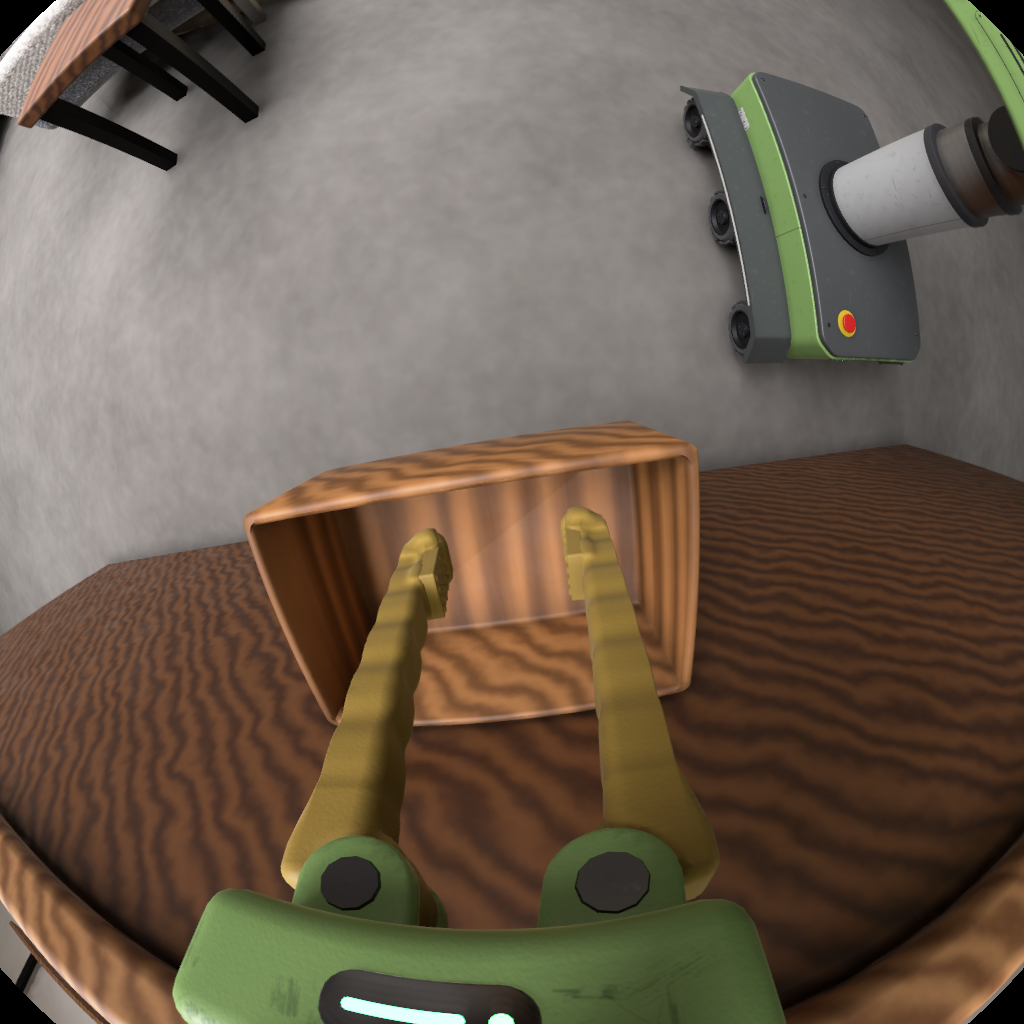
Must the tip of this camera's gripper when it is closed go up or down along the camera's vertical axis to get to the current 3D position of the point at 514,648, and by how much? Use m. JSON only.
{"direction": "down", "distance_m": 0.103}

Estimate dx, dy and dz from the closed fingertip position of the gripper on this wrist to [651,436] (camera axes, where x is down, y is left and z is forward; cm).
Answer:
(-6.2, -8.9, 6.9)

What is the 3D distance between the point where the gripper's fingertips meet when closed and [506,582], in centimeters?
20.3

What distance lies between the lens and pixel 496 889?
14.9cm

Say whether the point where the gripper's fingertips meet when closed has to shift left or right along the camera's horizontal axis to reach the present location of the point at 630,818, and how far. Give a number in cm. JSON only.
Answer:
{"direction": "right", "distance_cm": 2.0}

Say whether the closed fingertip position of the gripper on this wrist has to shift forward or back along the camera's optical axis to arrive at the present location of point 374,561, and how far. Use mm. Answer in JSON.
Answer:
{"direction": "forward", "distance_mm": 192}

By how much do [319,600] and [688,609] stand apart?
0.27 metres

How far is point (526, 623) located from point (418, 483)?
0.690ft

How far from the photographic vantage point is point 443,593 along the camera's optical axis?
0.15m

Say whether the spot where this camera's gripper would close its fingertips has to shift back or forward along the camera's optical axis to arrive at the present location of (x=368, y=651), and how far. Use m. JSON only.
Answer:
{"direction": "back", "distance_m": 0.074}

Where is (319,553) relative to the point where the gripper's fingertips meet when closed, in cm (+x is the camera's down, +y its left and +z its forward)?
(1.9, 15.4, 13.8)

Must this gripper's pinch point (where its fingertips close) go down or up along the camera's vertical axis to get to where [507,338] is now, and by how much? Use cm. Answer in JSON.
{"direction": "up", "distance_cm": 34.7}

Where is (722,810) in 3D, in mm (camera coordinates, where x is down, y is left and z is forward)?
(166, -117, 167)

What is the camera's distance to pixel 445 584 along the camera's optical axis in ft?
0.51

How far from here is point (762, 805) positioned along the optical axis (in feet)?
0.53

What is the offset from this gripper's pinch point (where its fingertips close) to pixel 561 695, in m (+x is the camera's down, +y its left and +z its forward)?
(0.118, -0.039, 0.106)

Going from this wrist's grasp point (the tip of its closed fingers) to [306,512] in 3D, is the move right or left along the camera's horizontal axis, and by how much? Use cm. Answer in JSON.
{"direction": "left", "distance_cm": 11.8}

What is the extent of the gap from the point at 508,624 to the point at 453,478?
207 mm

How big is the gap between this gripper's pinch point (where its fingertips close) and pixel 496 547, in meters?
0.19

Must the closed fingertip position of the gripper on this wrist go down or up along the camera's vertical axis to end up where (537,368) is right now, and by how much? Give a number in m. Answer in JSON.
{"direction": "up", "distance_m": 0.291}
